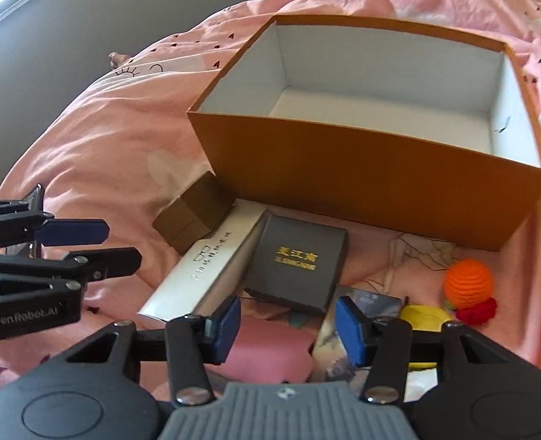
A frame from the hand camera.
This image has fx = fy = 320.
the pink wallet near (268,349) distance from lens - 0.253 m
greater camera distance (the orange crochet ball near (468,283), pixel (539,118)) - pixel (539,118)
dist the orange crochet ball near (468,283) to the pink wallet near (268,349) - 0.172 m
